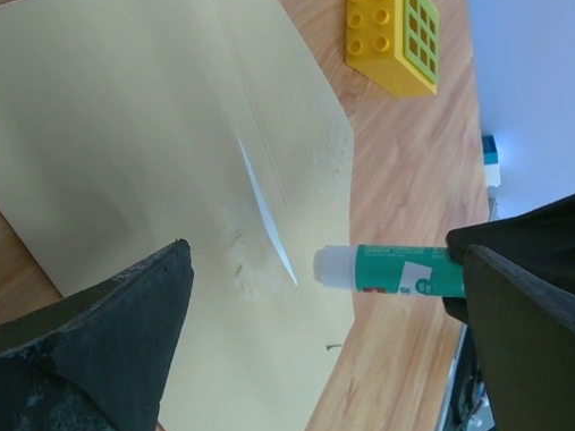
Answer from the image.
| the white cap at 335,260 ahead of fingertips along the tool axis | 2.3 cm |
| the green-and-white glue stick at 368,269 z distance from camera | 19.1 cm |
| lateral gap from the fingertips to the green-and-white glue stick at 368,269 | 1.5 cm to the right |
